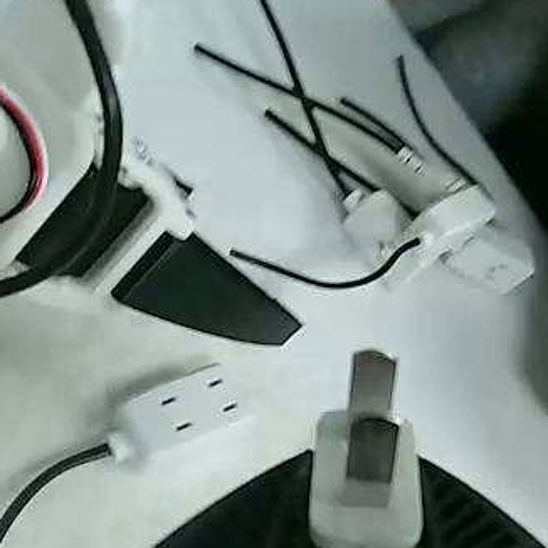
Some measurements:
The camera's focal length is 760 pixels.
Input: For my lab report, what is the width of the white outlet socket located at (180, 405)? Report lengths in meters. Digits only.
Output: 0.025
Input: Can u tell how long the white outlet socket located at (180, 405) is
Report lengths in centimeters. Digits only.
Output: 5.7
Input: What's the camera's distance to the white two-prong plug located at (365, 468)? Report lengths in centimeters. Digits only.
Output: 11.7
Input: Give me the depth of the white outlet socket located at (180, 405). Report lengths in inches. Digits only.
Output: 11.9
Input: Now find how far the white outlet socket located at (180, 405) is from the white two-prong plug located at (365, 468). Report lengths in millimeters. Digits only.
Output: 203
